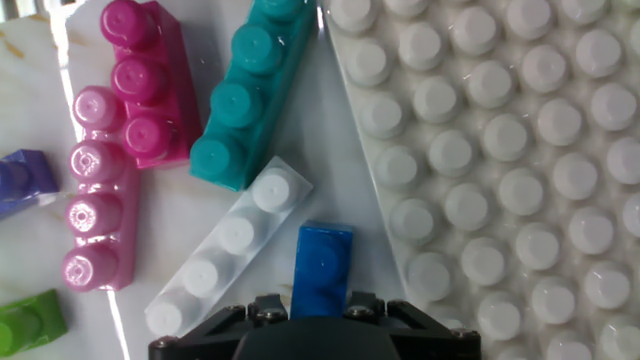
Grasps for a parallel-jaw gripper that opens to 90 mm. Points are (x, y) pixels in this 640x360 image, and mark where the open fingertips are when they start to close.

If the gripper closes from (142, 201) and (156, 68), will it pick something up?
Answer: No

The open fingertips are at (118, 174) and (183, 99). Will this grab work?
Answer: Yes

